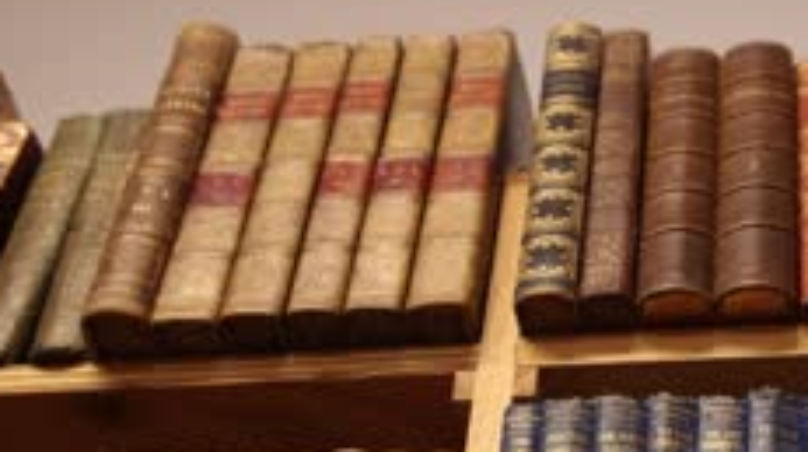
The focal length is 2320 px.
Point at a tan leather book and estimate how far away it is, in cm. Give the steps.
Pixel: (155, 190)
Endpoints: (103, 352), (211, 26)
Apparent span = √((211 − 103)² + (352 − 26)²) = 343 px
Real span ≈ 22.1 cm
Distance from the camera = focal length × real span / apparent span = 2320 × 22.1 / 343 = 149.5 cm
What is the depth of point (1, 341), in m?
1.479
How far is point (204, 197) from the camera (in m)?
1.493
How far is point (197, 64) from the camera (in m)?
1.576
